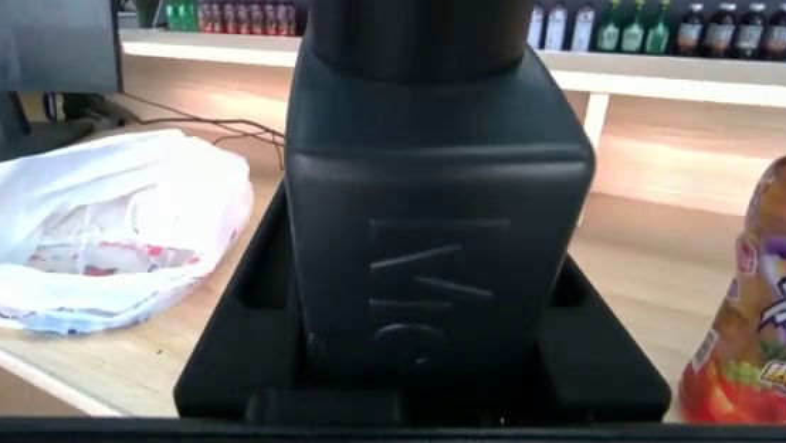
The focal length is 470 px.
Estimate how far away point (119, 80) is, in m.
0.751
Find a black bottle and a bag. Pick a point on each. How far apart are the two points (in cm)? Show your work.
Black bottle: at (440, 166), depth ≈ 5.5 cm
Bag: at (74, 234), depth ≈ 54.2 cm
Difference across the image ≈ 35.4 cm
Depth difference = 54.2 − 5.5 = 48.7 cm
Total distance = √(difference across the image² + depth difference²) = √(35.4² + 48.7²) = 60.2 cm
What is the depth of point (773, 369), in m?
0.273
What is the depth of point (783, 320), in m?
0.261
